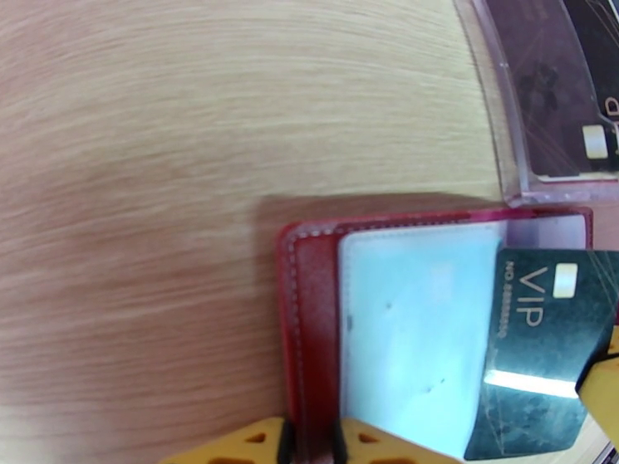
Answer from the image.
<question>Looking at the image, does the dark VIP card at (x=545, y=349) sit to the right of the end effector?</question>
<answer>Yes</answer>
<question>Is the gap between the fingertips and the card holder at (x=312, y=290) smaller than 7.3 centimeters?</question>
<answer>Yes</answer>
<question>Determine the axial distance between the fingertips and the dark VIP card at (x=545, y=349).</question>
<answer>10 millimeters</answer>
